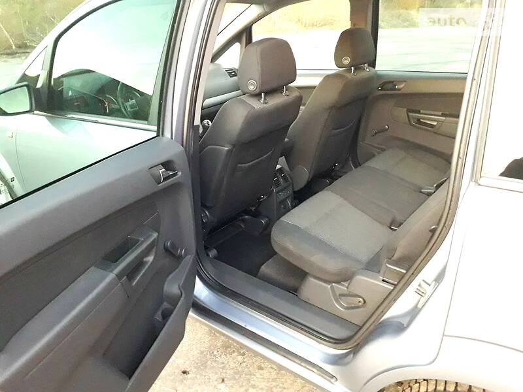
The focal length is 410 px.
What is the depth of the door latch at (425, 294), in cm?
104.6
